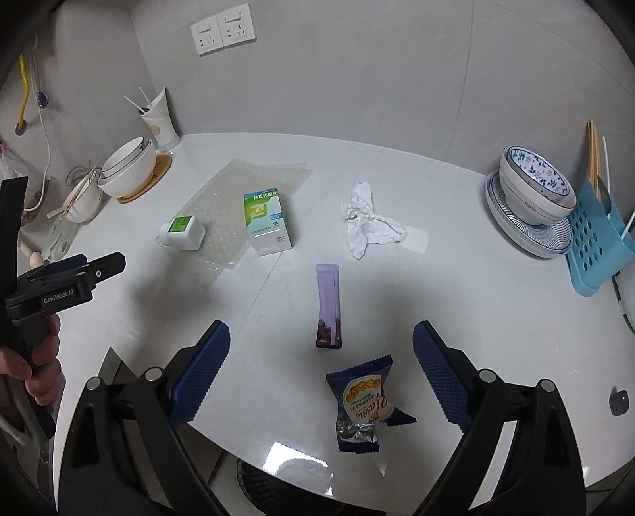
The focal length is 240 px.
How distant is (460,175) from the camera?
1.276 ft

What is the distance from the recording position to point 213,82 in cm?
42.7

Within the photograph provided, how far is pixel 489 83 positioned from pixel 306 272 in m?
0.415

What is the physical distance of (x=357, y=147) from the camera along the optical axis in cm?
45.1

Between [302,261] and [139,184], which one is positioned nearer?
[302,261]

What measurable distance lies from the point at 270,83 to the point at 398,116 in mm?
268

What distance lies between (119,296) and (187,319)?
17.3 centimetres

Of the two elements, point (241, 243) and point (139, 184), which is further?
point (139, 184)

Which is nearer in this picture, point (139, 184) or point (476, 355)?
point (476, 355)

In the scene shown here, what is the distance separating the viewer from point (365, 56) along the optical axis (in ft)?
0.986

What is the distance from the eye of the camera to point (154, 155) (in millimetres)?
454

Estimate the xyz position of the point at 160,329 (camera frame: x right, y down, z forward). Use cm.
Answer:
(-22.5, 9.7, 27.3)

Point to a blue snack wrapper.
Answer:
(363, 401)

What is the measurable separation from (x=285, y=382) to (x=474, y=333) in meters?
0.220

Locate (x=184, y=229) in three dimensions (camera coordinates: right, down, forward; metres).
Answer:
(-0.196, -0.042, 0.304)

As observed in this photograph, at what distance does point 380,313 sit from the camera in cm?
26.6

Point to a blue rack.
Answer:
(595, 246)

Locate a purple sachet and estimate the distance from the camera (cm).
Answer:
[329,305], 27.6 cm

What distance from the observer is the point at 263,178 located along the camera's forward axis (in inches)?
16.55

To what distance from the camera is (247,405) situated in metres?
0.220
